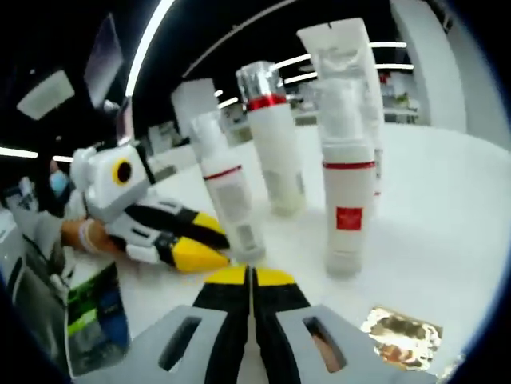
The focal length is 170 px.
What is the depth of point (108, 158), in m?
0.12
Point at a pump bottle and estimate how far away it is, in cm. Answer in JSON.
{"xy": [227, 201], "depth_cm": 12.1}
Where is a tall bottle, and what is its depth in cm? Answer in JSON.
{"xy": [272, 145], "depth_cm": 16.0}
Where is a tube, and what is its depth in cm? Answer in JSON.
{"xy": [338, 73], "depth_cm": 9.3}
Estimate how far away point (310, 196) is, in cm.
21.7
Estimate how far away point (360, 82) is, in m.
0.09
